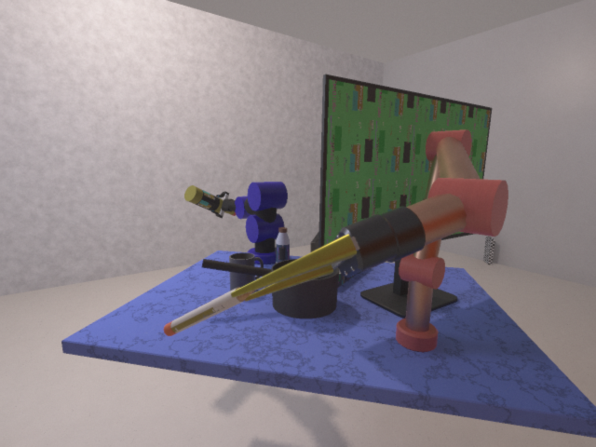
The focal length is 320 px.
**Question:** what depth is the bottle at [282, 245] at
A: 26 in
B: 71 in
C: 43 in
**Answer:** C

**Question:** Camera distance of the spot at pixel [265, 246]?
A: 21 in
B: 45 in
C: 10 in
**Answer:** B

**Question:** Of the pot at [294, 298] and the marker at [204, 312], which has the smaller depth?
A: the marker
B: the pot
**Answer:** A

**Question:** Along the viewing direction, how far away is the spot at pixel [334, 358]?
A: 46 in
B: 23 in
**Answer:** B

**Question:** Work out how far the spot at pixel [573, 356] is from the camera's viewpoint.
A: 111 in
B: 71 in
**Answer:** B

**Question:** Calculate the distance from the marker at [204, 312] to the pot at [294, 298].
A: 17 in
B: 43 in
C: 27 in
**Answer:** A

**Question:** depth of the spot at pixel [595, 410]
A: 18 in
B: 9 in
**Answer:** A

